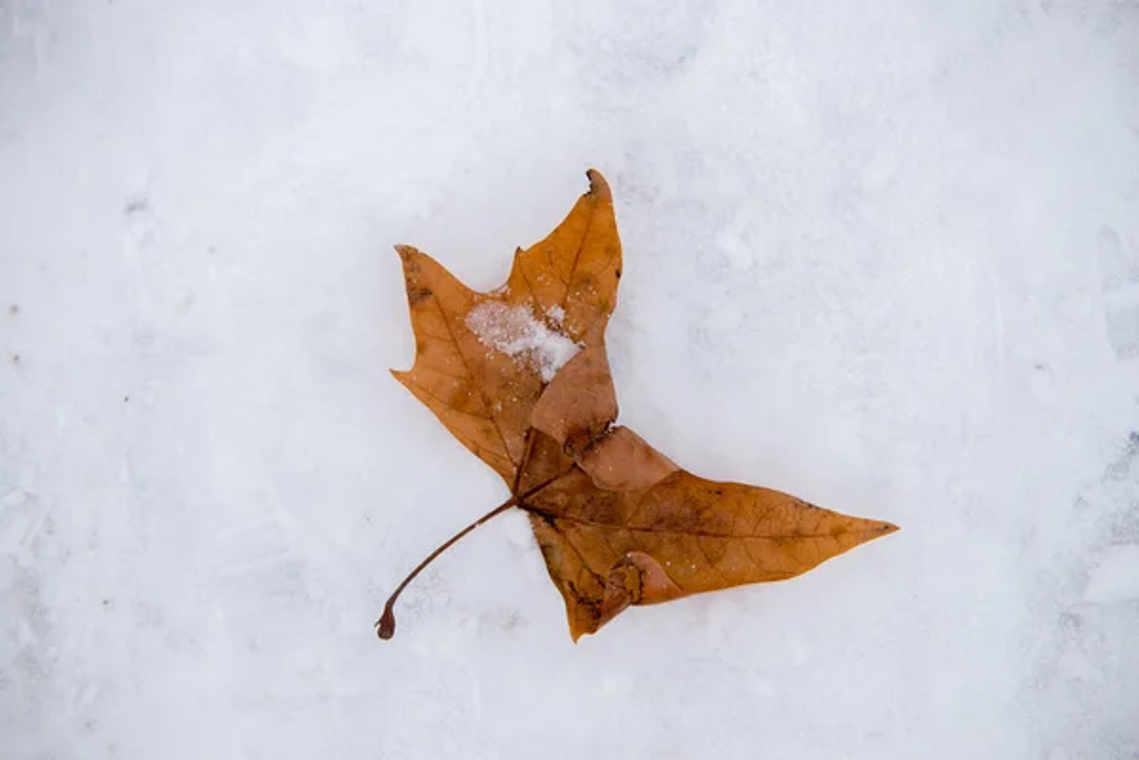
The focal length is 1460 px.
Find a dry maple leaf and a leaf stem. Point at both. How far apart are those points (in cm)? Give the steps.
Dry maple leaf: at (578, 445), depth ≈ 37.1 cm
Leaf stem: at (388, 612), depth ≈ 37.9 cm
Gap in the image plane ≈ 6.6 cm
Depth gap = 37.9 - 37.1 = 0.8 cm
Straight-line distance = sqrt(gap in the image plane^2 + depth gap^2) = sqrt(6.6^2 + 0.8^2) = 6.6 cm
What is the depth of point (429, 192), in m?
0.41
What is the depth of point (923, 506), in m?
0.40
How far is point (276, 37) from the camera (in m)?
0.41
